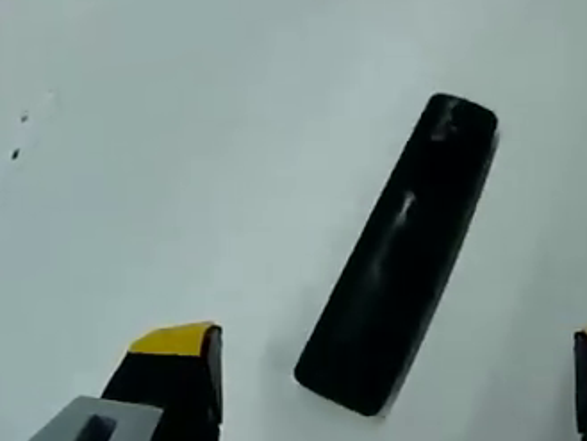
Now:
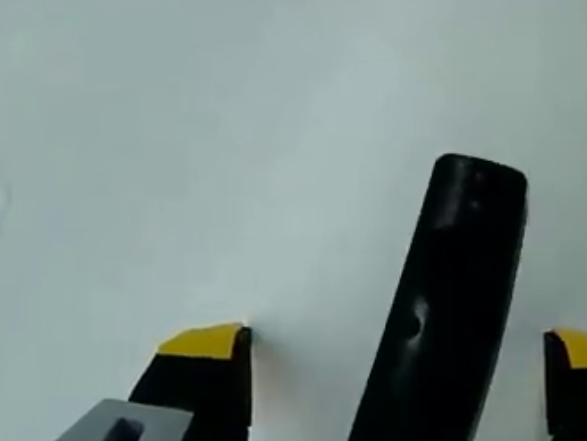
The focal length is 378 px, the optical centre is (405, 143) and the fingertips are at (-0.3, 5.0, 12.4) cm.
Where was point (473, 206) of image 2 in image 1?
[453, 129]
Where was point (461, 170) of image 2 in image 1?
[450, 107]
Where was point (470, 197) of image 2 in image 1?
[453, 122]
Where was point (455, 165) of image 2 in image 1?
[447, 103]
